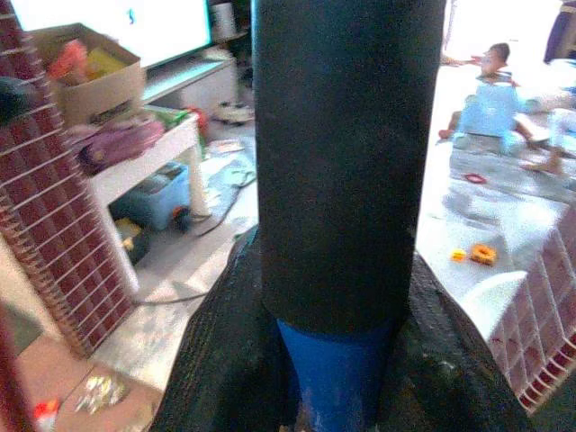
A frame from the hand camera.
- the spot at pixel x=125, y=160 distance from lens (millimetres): 959
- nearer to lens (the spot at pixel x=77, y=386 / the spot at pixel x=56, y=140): spot at pixel x=56, y=140
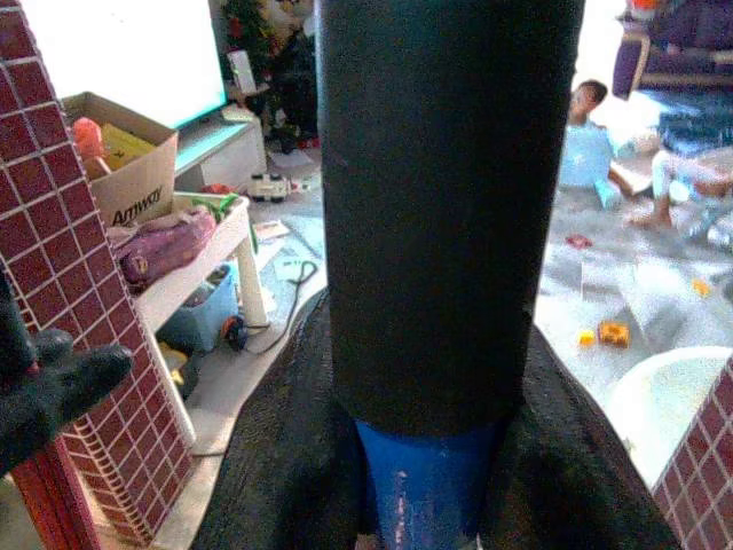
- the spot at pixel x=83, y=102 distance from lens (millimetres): 1114
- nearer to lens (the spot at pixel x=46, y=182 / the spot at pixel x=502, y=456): spot at pixel x=502, y=456
